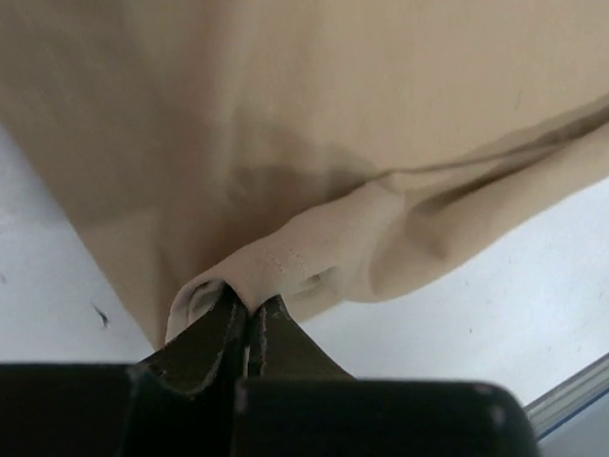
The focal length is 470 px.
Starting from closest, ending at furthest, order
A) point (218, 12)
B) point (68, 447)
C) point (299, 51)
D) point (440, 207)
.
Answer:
point (68, 447) < point (218, 12) < point (299, 51) < point (440, 207)

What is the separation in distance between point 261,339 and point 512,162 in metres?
0.208

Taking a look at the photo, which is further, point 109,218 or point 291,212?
point 291,212

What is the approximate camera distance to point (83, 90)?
13.7 cm

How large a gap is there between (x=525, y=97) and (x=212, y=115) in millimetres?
158

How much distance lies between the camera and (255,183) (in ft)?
0.602

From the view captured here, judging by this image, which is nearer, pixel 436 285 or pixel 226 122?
pixel 226 122

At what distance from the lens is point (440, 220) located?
24.5cm

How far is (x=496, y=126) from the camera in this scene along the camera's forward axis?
23.4 centimetres

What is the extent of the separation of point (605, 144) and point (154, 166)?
0.246m

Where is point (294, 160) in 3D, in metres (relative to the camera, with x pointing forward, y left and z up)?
(0.187, 0.004, 0.027)

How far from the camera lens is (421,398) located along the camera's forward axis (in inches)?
1.31

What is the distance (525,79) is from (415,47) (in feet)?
0.236

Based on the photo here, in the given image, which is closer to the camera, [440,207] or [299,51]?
[299,51]

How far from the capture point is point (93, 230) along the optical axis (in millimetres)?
161

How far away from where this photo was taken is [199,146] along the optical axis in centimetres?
16.5

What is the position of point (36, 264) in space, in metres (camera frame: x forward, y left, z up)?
(0.157, 0.092, -0.012)

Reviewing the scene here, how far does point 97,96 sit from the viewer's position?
140 mm

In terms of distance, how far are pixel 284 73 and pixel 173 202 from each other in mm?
61

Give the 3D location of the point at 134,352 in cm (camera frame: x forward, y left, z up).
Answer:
(19.7, 7.2, -5.3)

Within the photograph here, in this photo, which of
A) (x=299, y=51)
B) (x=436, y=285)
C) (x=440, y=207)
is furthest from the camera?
(x=436, y=285)

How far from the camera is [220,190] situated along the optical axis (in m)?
0.177
